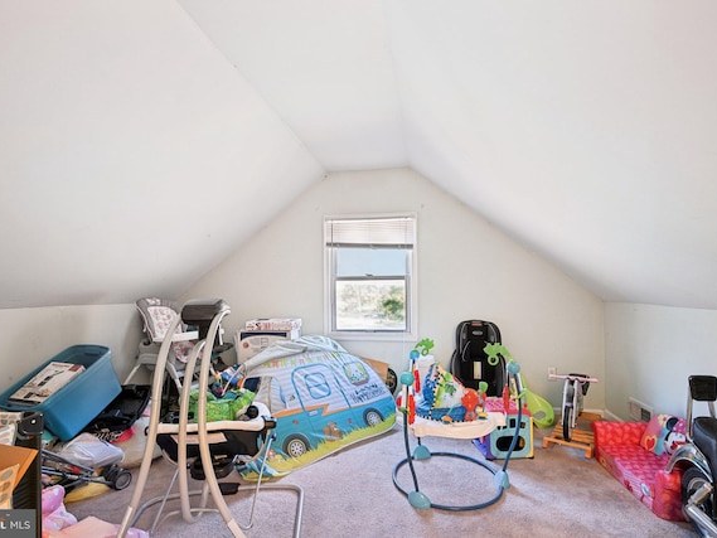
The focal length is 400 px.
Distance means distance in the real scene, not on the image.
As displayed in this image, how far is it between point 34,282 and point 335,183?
2.67 m

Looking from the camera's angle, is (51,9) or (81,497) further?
(81,497)

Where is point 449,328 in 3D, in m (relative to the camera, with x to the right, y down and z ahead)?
(0.88, 0.58, 3.93)

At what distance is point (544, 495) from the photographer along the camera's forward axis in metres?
2.35

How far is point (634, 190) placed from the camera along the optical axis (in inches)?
61.9

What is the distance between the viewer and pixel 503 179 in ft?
8.07

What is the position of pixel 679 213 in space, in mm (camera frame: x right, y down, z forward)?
(1214, -210, 1537)

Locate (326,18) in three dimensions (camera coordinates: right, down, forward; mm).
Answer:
(-138, -1085, 1730)

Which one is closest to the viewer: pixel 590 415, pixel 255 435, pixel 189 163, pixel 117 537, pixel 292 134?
pixel 117 537

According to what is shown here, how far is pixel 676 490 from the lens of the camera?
2083 mm

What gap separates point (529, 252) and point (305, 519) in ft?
9.79

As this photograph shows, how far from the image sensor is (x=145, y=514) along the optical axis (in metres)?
2.13

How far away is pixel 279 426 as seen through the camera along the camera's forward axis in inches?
112

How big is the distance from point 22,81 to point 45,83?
72 millimetres

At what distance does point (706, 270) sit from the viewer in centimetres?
189

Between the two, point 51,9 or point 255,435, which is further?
point 255,435

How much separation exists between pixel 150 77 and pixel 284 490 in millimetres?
2300

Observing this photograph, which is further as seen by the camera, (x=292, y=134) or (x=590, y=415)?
(x=590, y=415)

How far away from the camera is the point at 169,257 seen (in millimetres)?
3271

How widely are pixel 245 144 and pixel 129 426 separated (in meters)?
2.10

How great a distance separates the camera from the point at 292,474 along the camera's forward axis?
259 centimetres

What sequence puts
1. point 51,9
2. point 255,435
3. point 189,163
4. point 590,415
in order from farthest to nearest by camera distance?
point 590,415
point 189,163
point 255,435
point 51,9

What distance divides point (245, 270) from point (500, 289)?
2.61 meters
